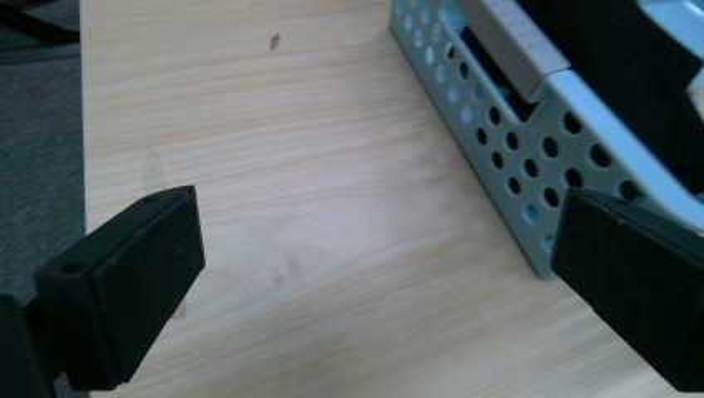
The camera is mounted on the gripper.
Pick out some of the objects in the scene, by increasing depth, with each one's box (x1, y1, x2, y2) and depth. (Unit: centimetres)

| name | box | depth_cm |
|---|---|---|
| light blue plastic basket | [390, 0, 704, 279] | 15.7 |
| black cloth | [518, 0, 704, 192] | 17.8 |

